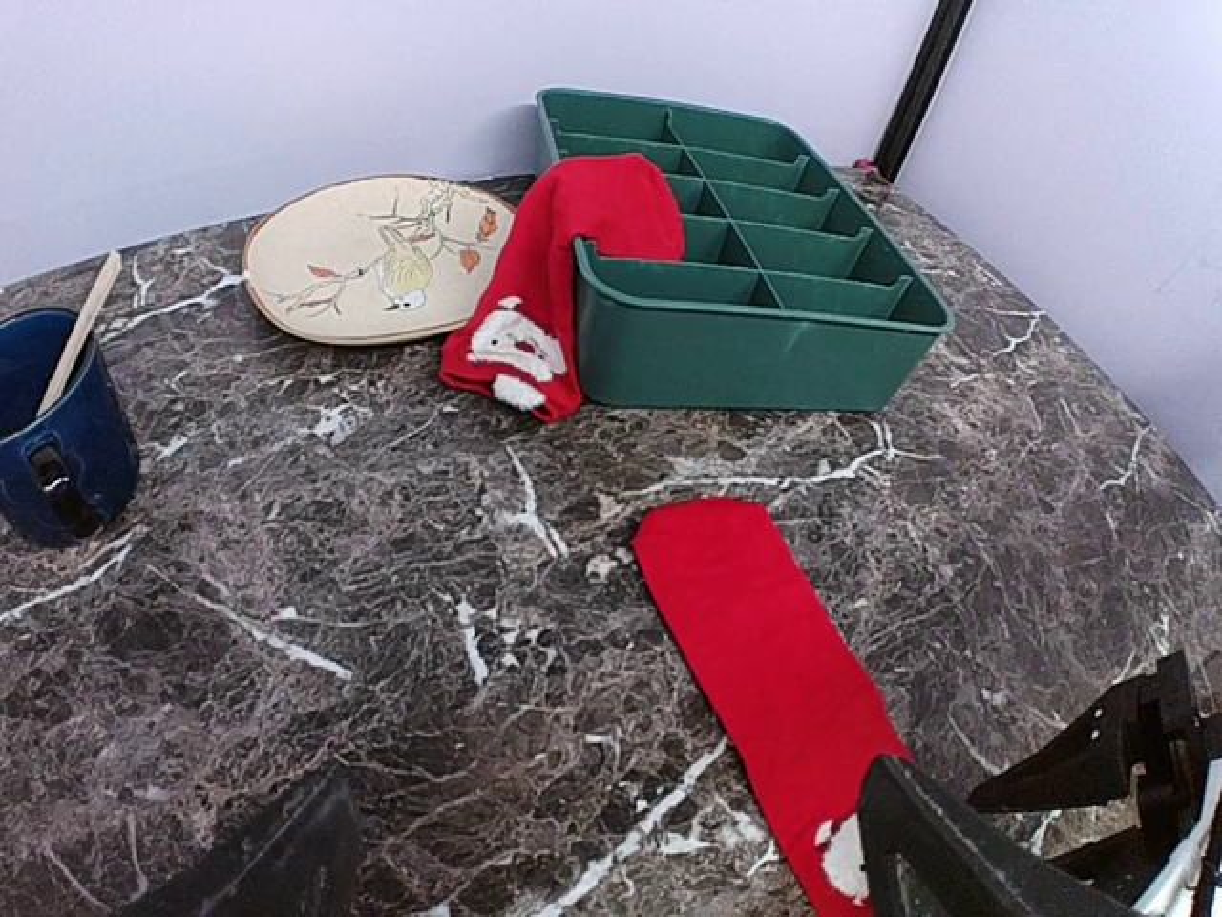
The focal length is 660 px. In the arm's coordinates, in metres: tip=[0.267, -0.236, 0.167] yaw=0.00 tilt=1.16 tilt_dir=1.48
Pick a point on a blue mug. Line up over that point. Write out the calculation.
Blue mug: pixel (69, 459)
Spot straight below the gripper: (521, 885)
Gap right in the picture ≈ -0.208 m
Gap up in the picture ≈ 0.125 m
Picture right, in the arm's axes = (cos(yaw), sin(yaw)) = (cos(0.00), sin(0.00)) = (1.000, 0.000)
Picture up, in the arm's axes = (-sin(yaw), cos(yaw)) = (0.000, 1.000)
Move = gap right × picture right + gap up × picture up = -0.208 × (1.000, 0.000) + 0.125 × (0.000, 1.000) = (-0.208, 0.125) m
Goal = tip + move = (0.267, -0.236) + (-0.208, 0.125) = (0.059, -0.111) m
Distance to move = √((-0.208)² + 0.125²) = 0.243 m
Lined up already (within 0.02 m)? 0.243 ≥ 0.02, so no
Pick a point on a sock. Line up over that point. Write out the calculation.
Sock: pixel (799, 707)
Spot straight below the gripper: (521, 885)
Gap right in the picture ≈ 0.118 m
Gap up in the picture ≈ 0.074 m
Picture right, in the arm's axes = (cos(yaw), sin(yaw)) = (cos(0.00), sin(0.00)) = (1.000, 0.000)
Picture up, in the arm's axes = (-sin(yaw), cos(yaw)) = (0.000, 1.000)
Move = gap right × picture right + gap up × picture up = 0.118 × (1.000, 0.000) + 0.074 × (0.000, 1.000) = (0.118, 0.074) m
Goal = tip + move = (0.267, -0.236) + (0.118, 0.074) = (0.385, -0.162) m
Distance to move = √(0.118² + 0.074²) = 0.139 m
Lined up already (within 0.02 m)? 0.139 ≥ 0.02, so no
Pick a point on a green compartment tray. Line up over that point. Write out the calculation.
Green compartment tray: pixel (728, 314)
Spot straight below the gripper: (521, 885)
Gap right in the picture ≈ 0.080 m
Gap up in the picture ≈ 0.240 m
Picture right, in the arm's axes = (cos(yaw), sin(yaw)) = (cos(0.00), sin(0.00)) = (1.000, 0.000)
Picture up, in the arm's axes = (-sin(yaw), cos(yaw)) = (0.000, 1.000)
Move = gap right × picture right + gap up × picture up = 0.080 × (1.000, 0.000) + 0.240 × (0.000, 1.000) = (0.080, 0.240) m
Goal = tip + move = (0.267, -0.236) + (0.080, 0.240) = (0.347, 0.004) m
Distance to move = √(0.080² + 0.240²) = 0.253 m
Lined up already (within 0.02 m)? 0.253 ≥ 0.02, so no
